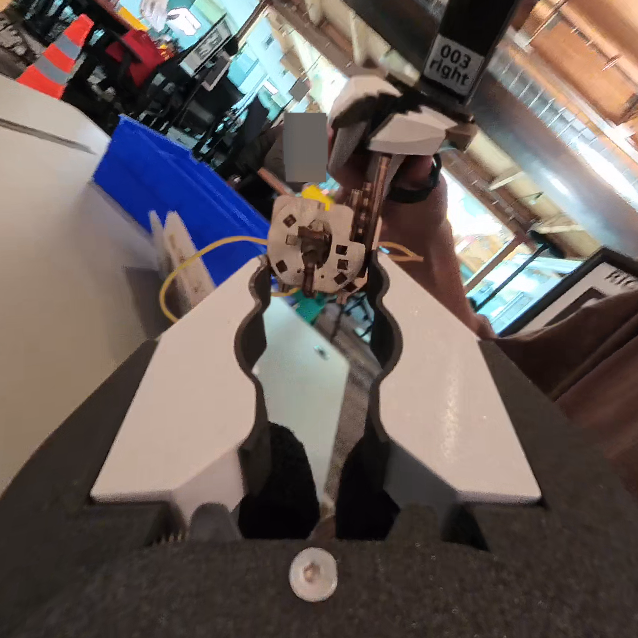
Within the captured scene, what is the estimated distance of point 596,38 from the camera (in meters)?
3.33

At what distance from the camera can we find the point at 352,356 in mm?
3415

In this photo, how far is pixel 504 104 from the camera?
3.83 metres

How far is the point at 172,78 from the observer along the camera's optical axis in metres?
2.86

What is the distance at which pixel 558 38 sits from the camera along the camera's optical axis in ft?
11.32

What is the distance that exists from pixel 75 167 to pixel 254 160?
1.72m

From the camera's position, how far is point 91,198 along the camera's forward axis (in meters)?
0.52

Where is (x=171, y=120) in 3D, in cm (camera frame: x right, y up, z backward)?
(-126.4, 171.8, -331.0)

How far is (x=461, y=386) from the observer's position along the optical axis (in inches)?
3.27

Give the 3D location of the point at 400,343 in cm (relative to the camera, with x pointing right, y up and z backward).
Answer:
(2.0, -0.5, -9.4)

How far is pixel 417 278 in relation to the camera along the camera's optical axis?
360 mm

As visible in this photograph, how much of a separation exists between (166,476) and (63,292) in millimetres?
344

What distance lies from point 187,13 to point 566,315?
461.4 centimetres

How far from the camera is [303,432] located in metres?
0.47

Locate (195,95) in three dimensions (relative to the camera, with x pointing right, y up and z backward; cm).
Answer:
(-106.8, 195.4, -334.4)
